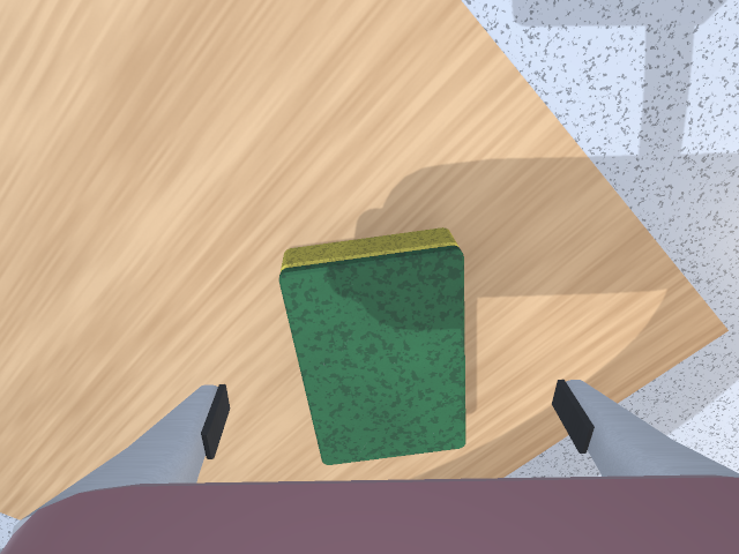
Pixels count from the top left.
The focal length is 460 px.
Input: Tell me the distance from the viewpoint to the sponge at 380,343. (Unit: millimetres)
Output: approx. 195 mm
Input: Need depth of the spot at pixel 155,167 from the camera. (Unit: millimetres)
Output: approx. 177 mm
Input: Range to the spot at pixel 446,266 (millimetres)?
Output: approx. 179 mm
